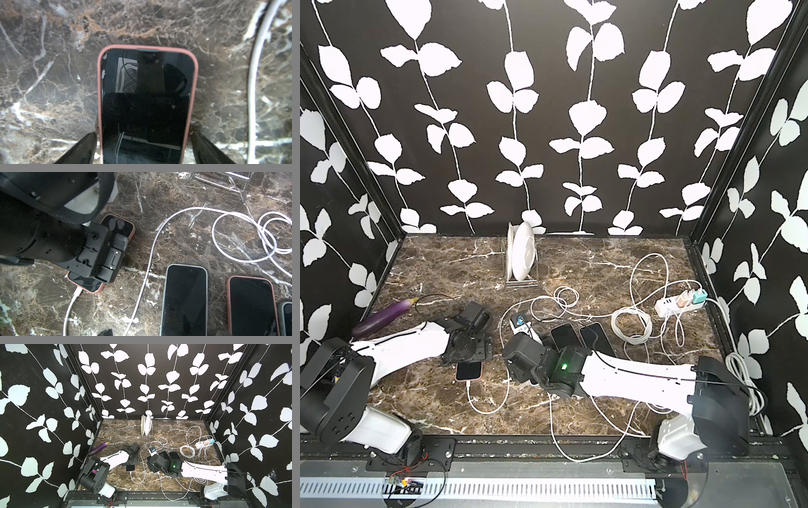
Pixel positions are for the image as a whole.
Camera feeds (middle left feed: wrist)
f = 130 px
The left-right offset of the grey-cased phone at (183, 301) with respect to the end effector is 3.4cm right.
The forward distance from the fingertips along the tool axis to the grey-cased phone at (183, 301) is 11.1cm.
